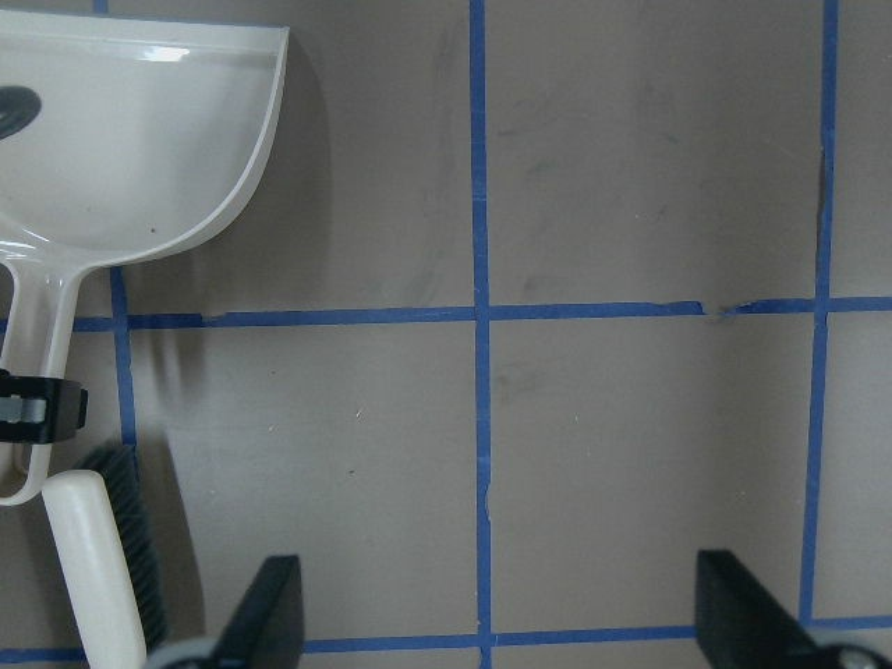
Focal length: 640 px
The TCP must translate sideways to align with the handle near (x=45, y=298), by 9.7 inches to the left.
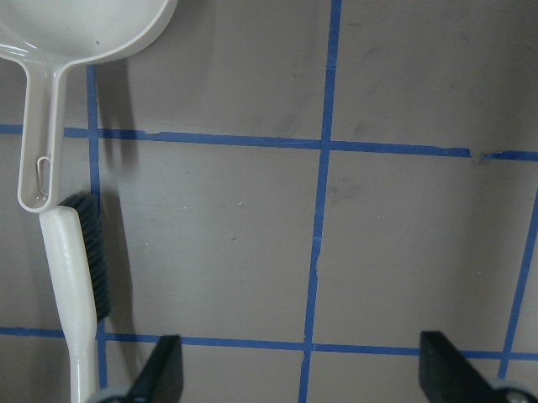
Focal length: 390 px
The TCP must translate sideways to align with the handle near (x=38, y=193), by 8.7 inches to the left.
